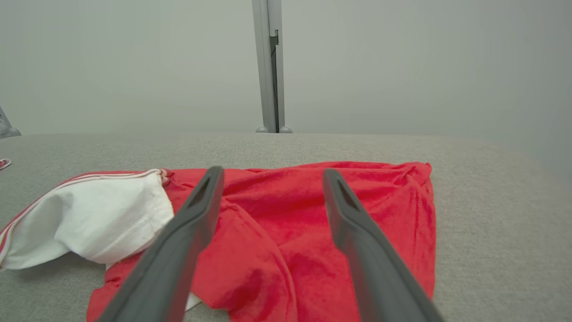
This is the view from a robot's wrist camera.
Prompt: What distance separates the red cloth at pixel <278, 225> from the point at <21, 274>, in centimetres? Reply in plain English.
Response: The real-world distance between the red cloth at pixel <278, 225> and the point at <21, 274> is approximately 22.9 cm.

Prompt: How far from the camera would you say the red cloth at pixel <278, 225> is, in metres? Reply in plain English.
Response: From where the picture was taken, the red cloth at pixel <278, 225> is about 0.229 m away.

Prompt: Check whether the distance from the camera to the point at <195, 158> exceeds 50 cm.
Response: no

